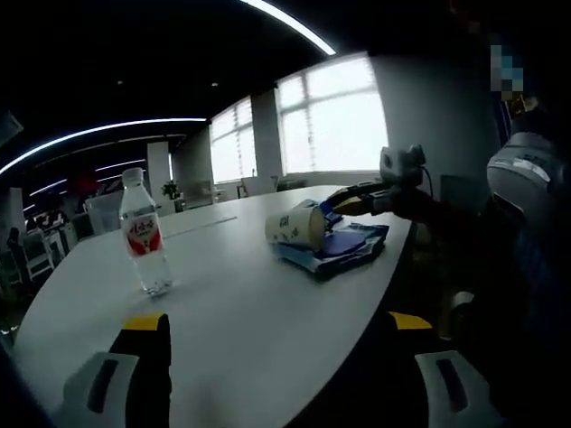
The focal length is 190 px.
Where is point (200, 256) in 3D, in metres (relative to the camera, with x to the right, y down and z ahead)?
(-0.171, 0.084, 0.350)

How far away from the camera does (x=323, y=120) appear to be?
2.567m

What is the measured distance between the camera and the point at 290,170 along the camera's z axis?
124.74 inches

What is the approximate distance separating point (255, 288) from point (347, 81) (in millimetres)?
2930

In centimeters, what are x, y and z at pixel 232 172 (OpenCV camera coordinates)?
(-120.4, -97.2, 420.4)

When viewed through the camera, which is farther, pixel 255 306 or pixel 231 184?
pixel 231 184

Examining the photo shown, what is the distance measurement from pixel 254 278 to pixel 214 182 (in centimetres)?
496.1

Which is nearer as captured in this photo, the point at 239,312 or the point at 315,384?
the point at 315,384

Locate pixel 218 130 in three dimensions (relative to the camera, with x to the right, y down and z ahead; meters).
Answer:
(-1.702, -2.166, 4.364)

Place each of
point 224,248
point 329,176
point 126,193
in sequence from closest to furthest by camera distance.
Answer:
point 126,193 < point 224,248 < point 329,176

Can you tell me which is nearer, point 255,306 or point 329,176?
point 255,306

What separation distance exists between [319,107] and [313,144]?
0.595 meters

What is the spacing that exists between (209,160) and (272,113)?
2.521m

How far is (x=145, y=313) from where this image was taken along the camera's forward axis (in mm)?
168

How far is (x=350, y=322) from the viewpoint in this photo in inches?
6.13

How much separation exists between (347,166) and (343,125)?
0.602m

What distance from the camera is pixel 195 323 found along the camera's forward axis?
6.45 inches

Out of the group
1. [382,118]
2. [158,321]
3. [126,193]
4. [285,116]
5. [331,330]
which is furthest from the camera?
[285,116]

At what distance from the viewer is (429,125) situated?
1.591 m

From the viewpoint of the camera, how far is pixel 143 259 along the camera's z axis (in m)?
0.194

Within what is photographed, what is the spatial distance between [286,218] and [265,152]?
10.812 ft

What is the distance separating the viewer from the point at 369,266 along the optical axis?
0.850ft

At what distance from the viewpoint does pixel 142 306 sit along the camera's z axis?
0.181 m
